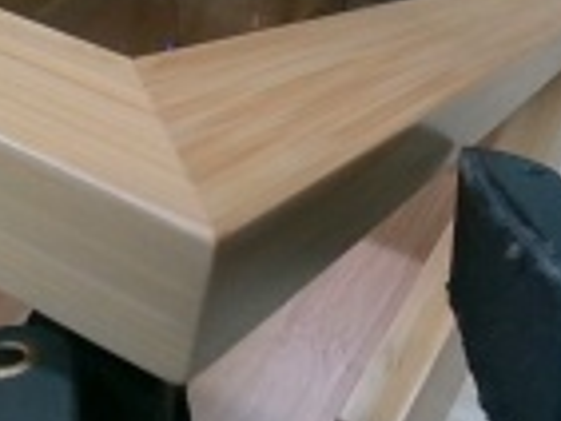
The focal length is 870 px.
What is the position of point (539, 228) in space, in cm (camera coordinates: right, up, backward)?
(2.4, -0.2, -8.1)

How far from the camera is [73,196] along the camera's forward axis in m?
0.068

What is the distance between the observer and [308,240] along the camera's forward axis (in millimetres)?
80

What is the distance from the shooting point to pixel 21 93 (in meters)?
0.077

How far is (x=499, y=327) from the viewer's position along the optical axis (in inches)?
3.40

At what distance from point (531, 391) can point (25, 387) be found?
0.147 feet

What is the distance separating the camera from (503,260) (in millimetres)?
85

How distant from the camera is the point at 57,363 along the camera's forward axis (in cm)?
6.9

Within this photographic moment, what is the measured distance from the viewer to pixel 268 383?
256mm

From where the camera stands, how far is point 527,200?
0.087m

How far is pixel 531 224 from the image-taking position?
83mm

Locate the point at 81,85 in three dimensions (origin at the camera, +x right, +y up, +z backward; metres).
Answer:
(-0.019, 0.012, -0.081)

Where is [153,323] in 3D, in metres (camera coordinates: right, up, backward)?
(-0.010, -0.009, -0.070)
